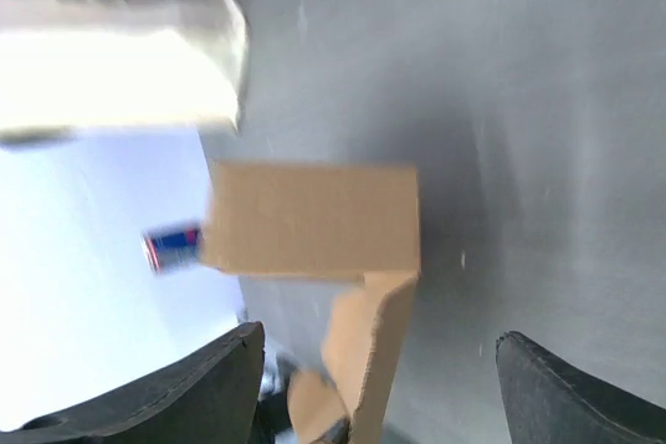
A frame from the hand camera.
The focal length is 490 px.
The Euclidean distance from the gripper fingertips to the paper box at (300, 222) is 10.3 centimeters.
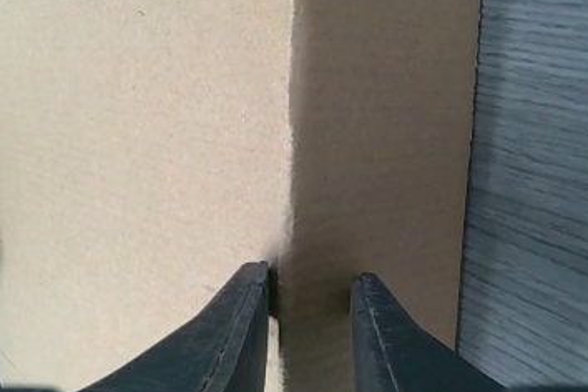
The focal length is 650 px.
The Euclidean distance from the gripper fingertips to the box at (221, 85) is 4.9 centimeters.
